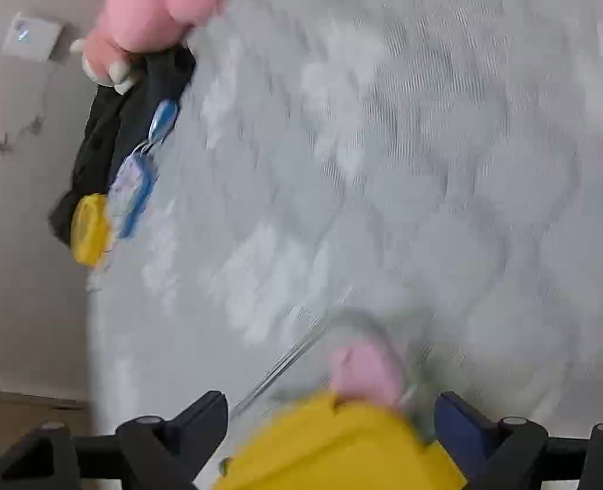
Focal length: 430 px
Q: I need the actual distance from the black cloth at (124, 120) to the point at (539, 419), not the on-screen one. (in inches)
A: 35.5
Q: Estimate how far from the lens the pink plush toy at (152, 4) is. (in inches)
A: 31.1
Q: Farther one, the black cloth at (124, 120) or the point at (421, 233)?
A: black cloth at (124, 120)
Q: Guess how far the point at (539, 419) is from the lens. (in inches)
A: 7.6
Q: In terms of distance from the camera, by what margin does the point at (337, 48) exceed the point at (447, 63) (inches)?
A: 4.7
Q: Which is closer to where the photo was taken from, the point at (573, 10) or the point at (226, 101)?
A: point at (573, 10)
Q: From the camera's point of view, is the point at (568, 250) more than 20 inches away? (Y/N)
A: N
